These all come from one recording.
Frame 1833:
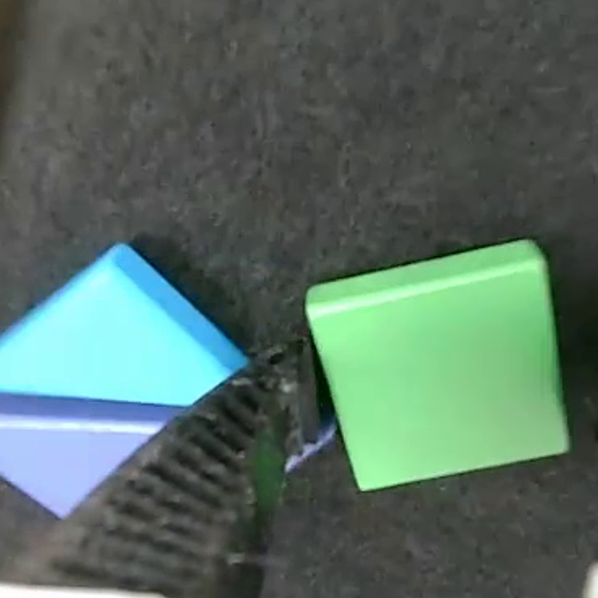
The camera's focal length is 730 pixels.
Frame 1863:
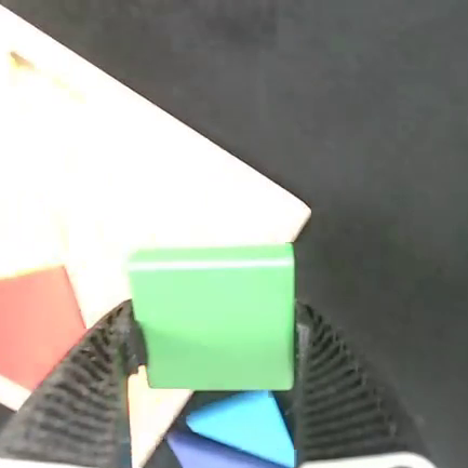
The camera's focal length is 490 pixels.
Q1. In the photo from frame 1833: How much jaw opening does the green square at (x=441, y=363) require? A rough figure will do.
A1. Close to 3 cm.

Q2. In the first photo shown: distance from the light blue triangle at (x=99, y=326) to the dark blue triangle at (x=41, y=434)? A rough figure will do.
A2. Straight line: 2 cm.

